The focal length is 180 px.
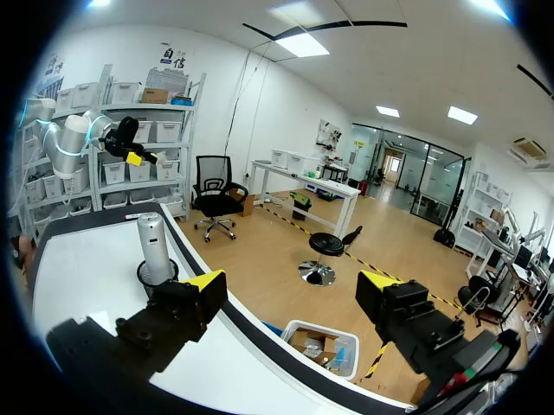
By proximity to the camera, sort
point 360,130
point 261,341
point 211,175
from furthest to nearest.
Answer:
point 360,130, point 211,175, point 261,341

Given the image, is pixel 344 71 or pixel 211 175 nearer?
pixel 211 175

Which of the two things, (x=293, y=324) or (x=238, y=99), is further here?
(x=238, y=99)

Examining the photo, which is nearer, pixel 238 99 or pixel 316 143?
pixel 238 99

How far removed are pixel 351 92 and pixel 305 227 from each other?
351.2 centimetres

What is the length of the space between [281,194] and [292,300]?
2889 mm

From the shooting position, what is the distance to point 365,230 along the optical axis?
116.99 inches

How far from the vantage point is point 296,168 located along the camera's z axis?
7.540 ft

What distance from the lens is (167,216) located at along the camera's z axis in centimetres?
63.5

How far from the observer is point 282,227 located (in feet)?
8.347

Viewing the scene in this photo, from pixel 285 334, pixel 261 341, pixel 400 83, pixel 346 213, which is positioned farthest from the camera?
pixel 400 83

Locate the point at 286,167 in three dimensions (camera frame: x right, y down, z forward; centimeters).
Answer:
(-2.3, -54.2, 240.5)

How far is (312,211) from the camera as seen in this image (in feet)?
11.506

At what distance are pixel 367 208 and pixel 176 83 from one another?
461.4 cm

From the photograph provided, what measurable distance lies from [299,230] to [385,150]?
490.2 centimetres

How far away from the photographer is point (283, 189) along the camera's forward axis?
422.2 centimetres

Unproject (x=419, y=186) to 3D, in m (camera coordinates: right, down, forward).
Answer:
(4.338, -0.707, 4.853)

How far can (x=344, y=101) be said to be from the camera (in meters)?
4.424

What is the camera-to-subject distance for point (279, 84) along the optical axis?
2959mm

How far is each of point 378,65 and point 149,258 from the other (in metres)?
3.443

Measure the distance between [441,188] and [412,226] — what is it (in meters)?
2.330

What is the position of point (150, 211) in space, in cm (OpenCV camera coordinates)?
(-59.0, 1.6, 61.9)

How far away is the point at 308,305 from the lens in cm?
130.6
